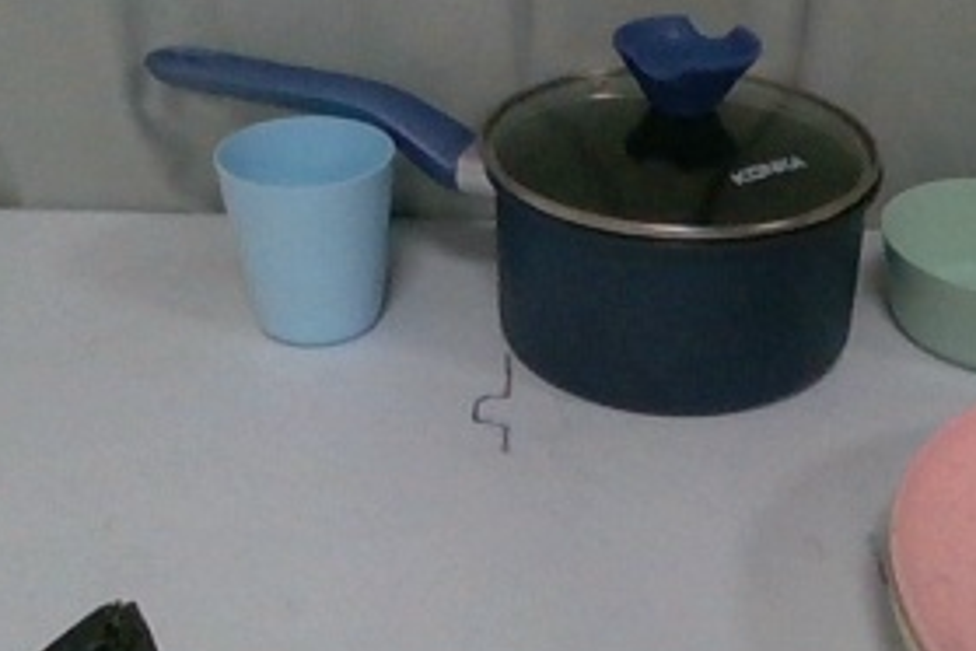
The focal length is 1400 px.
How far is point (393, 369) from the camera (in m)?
0.606
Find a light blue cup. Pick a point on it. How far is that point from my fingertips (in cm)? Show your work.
Where the fingertips would meet: at (692, 620), depth: about 10.2 cm
Light blue cup: at (302, 180), depth: about 62.9 cm
Ahead = object depth - fingertip depth = 62.9 - 10.2 = 52.7 cm
Right of the fingertips: about -12.9 cm
Down from the fingertips: about -8.7 cm
Total distance = sqrt(ahead^2 + right^2 + down^2) = sqrt(52.7^2 + (-12.9)^2 + (-8.7)^2) = 54.9 cm
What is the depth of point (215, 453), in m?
0.551
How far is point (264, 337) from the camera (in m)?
0.625
